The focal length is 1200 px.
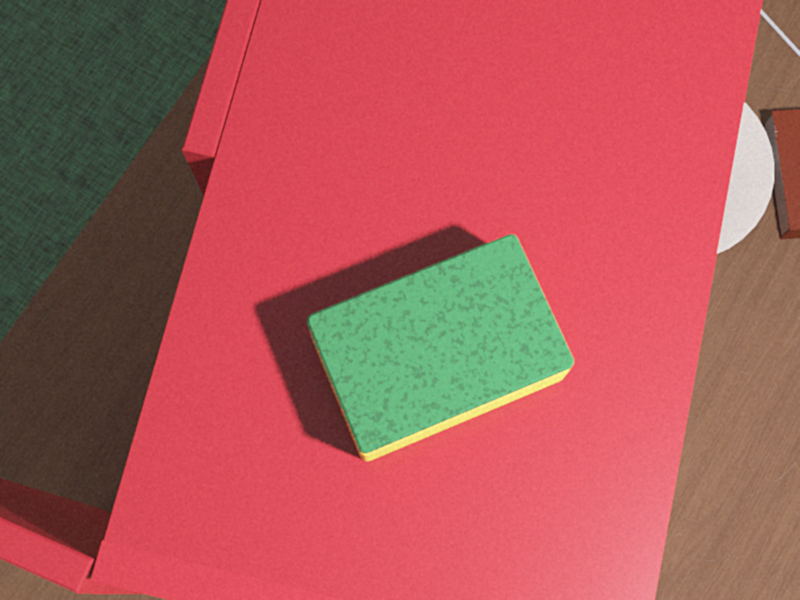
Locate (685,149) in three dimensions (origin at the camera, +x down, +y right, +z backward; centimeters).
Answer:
(-6.3, 12.0, -50.2)

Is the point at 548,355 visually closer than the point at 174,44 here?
Yes

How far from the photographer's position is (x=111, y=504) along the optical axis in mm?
1096

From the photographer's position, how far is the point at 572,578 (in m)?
0.46

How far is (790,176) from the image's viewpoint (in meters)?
1.14

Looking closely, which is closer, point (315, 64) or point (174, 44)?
point (315, 64)

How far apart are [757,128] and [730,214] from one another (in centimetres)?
9.1

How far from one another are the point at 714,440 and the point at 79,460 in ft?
1.93

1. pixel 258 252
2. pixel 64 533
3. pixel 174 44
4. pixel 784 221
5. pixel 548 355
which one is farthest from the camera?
pixel 174 44

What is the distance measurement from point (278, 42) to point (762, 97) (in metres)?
0.81

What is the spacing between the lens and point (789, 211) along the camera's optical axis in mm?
1134

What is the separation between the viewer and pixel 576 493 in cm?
46.7

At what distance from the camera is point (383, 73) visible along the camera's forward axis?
50.9 cm

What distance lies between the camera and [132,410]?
1.12 m

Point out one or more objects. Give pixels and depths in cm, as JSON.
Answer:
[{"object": "sponge", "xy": [439, 346], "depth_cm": 45.0}]

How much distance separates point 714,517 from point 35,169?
1.28 meters

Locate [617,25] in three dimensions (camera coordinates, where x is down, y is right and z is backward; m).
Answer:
(-0.118, 0.094, -0.515)

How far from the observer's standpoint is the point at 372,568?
18.11 inches
